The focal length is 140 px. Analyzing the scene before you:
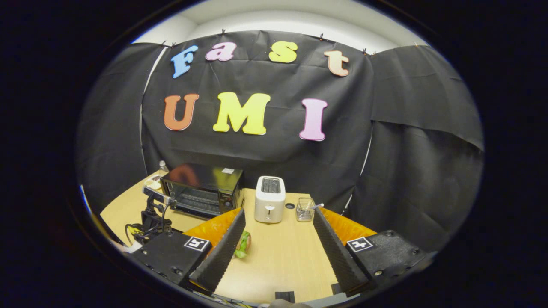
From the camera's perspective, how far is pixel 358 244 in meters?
0.059

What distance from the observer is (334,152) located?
0.851 metres

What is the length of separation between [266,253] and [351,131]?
92.0cm

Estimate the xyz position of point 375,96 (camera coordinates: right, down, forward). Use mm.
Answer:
(743, -516, 721)

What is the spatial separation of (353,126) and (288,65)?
654 mm

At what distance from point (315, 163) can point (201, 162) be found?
2.555ft

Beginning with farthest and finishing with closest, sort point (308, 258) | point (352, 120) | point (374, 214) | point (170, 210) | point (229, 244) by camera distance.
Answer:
1. point (352, 120)
2. point (374, 214)
3. point (170, 210)
4. point (308, 258)
5. point (229, 244)

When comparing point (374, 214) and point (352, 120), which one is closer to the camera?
point (374, 214)

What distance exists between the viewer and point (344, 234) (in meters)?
0.083

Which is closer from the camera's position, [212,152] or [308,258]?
[308,258]

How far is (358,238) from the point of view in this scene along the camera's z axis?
0.065 m

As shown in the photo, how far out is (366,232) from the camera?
7.6 cm

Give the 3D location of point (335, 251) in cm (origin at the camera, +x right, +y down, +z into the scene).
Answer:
(4.2, 7.7, 6.9)

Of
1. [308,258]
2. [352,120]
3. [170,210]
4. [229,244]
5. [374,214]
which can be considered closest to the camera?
[229,244]

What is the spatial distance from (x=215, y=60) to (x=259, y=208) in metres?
1.132

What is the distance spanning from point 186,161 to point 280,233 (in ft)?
2.757

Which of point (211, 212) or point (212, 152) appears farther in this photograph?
point (212, 152)

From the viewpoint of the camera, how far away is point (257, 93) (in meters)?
0.780

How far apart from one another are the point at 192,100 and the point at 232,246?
1.024 metres

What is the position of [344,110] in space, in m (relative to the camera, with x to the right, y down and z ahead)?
(0.464, -0.358, 0.793)

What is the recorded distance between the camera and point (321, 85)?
0.759 metres

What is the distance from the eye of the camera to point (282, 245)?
429mm

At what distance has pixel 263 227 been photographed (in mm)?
525
